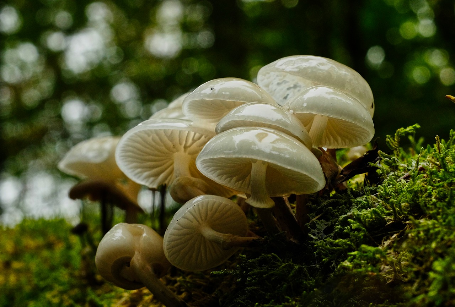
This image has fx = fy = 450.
**What is the distance between the mushroom stem at (226, 238) and pixel (309, 168), measured point to point? Report lengths in meters. Digits only.**
0.048

**How far is the mushroom at (261, 166) from where the picture was taken? Report lengths in meters. Digits only.**
0.180

**From where this photo was taken, how far away is the curved mushroom stem at (262, 196)? Report lengths in meters. Digits only.**
0.180

**Pixel (309, 168) closer than the mushroom stem at (226, 238)?**
yes

